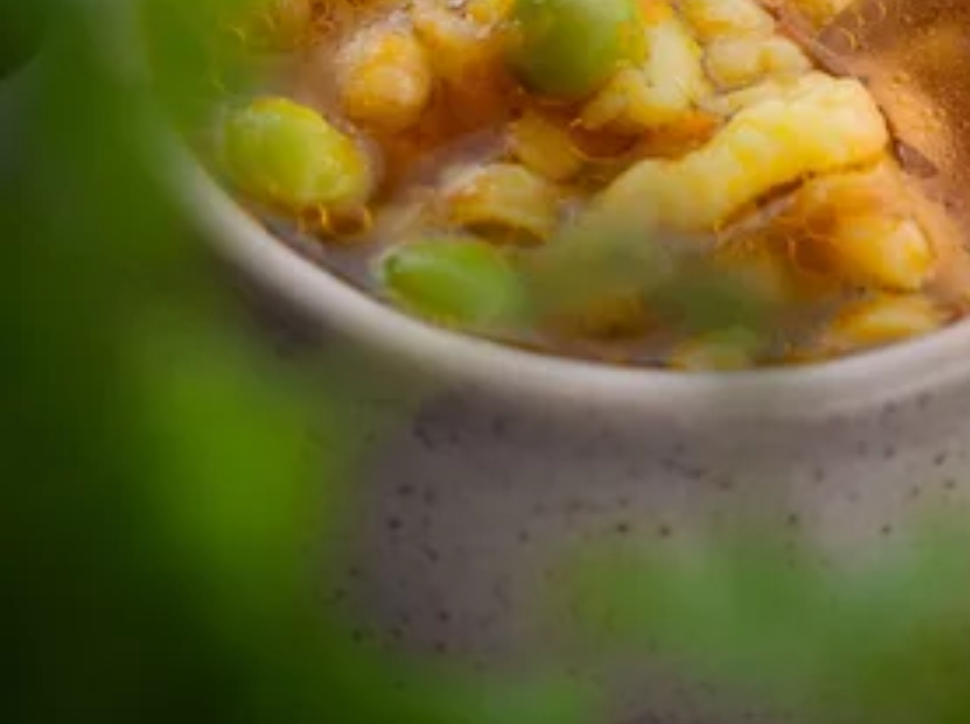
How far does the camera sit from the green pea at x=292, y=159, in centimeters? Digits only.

34.5

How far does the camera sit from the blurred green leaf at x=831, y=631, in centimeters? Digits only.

33.2

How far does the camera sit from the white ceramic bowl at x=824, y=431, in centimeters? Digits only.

33.3

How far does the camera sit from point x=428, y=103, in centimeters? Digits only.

35.4

